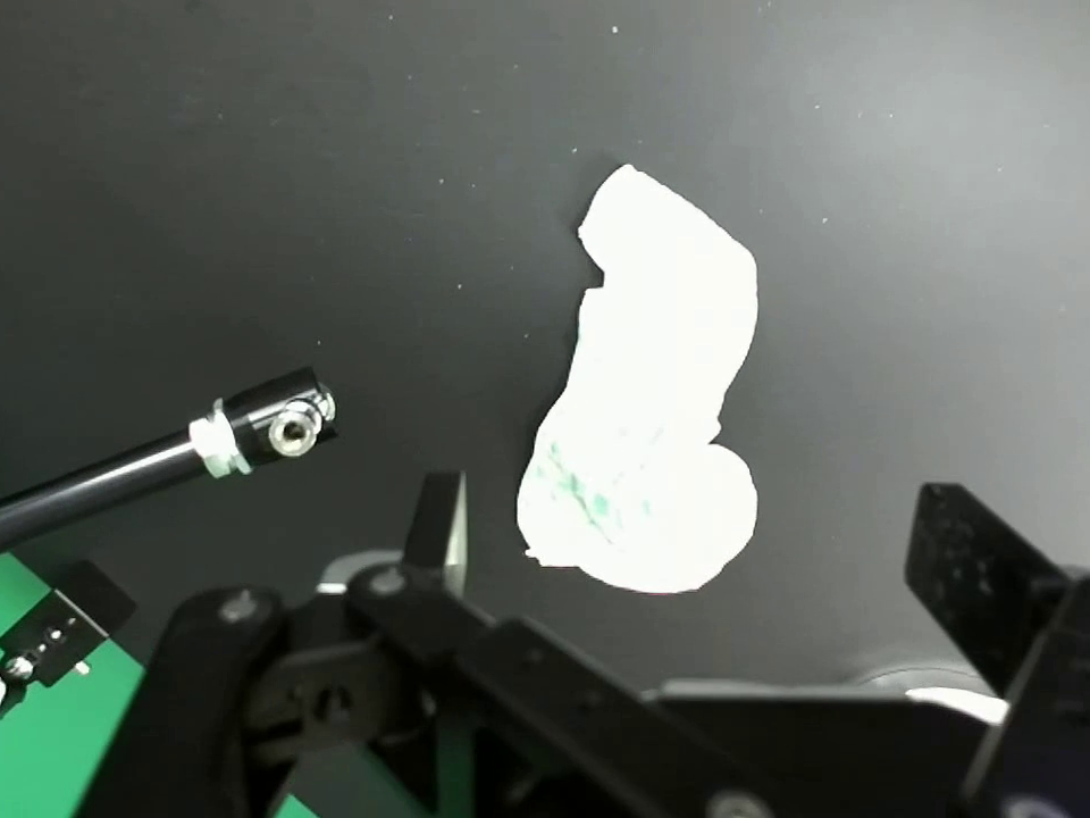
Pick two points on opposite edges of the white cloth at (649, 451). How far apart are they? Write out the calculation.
Real size ≈ 22.7 cm
Endpoints: (619, 587), (704, 213)
Size in the image = √((704 − 619)² + (587 − 213)²) = 384 px
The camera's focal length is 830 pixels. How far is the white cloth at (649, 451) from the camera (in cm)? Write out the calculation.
Depth = focal length × real size / size in the image = 830 × 22.7 / 384 = 49.1 cm
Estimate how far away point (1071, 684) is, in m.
0.089
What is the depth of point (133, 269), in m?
0.467
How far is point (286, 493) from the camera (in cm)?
50.8
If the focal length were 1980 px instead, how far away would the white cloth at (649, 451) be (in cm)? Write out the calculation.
Depth = focal length × real size / size in the image = 1980 × 22.7 / 384 = 117.0 cm
